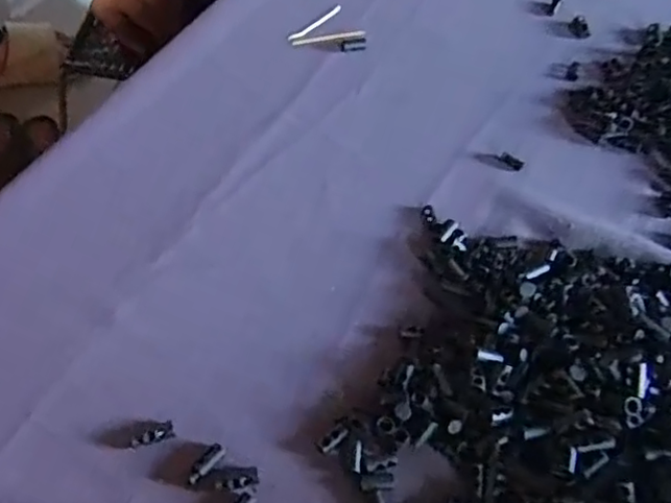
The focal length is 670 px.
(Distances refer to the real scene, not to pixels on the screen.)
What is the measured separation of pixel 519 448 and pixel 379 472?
0.073 metres

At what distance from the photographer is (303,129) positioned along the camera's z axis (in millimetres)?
484

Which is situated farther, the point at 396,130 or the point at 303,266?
the point at 396,130

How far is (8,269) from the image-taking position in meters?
0.384

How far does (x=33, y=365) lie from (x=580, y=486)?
29.7 centimetres

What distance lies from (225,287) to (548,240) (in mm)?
210

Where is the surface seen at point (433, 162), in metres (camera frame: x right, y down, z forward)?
(0.066, -0.062, 0.477)

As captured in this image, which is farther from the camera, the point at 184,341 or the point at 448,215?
the point at 448,215

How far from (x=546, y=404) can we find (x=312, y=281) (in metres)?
0.148

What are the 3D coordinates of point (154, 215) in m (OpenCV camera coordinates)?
(-0.118, -0.023, 0.421)

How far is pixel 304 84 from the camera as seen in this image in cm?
50.5

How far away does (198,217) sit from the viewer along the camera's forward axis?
430mm

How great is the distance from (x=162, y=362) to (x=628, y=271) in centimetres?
29.1

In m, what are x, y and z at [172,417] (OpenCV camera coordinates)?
(-0.092, 0.094, 0.368)

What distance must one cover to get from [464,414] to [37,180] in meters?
0.298

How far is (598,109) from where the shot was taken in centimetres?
50.6

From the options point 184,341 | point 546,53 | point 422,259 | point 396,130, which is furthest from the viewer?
point 546,53

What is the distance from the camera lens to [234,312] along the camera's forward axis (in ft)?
1.330

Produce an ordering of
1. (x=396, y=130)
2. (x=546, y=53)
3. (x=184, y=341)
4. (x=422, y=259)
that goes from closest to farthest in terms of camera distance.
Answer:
1. (x=184, y=341)
2. (x=422, y=259)
3. (x=396, y=130)
4. (x=546, y=53)

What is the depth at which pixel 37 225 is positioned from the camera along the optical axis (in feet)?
1.303

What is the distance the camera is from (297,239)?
439 millimetres

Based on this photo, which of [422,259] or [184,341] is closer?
[184,341]

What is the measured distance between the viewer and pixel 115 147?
1.431 feet
